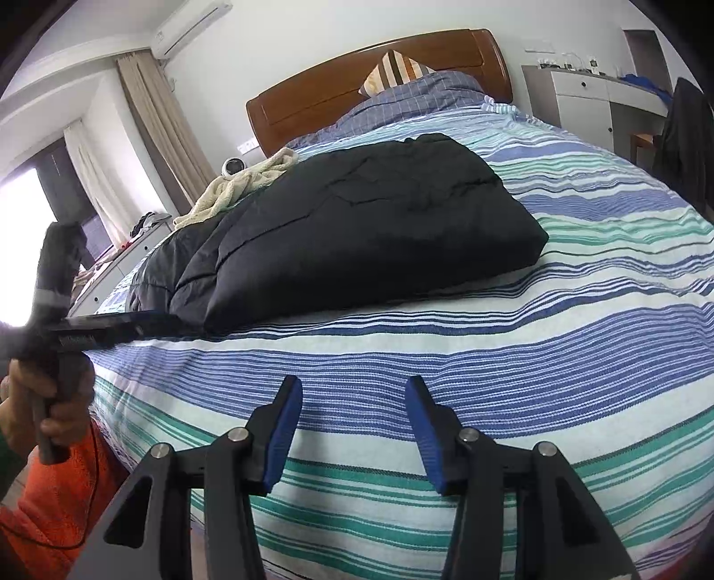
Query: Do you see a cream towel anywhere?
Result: Yes
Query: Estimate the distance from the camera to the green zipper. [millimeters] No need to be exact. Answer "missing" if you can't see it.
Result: missing
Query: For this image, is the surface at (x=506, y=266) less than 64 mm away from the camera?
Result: No
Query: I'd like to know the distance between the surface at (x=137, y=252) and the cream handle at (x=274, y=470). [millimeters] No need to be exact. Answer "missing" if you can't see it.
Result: missing
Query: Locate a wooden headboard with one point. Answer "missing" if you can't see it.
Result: (x=338, y=95)
